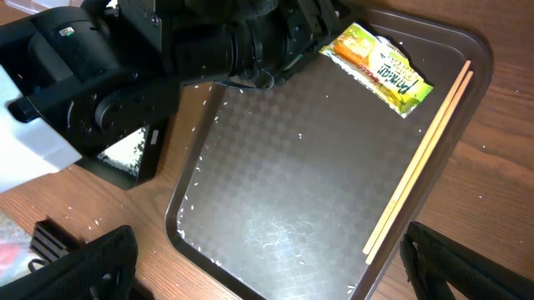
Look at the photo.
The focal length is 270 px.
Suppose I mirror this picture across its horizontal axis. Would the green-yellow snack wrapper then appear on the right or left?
right
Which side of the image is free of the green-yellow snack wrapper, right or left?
left
